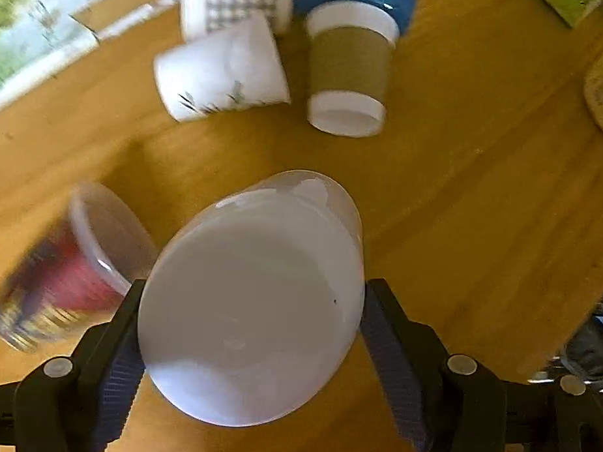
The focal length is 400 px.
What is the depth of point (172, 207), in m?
0.29
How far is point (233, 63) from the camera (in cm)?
25.8
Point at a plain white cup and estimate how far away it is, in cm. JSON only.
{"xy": [231, 67], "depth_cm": 25.9}
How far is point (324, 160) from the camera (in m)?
0.29
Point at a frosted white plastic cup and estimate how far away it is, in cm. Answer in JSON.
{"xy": [253, 297], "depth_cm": 7.8}
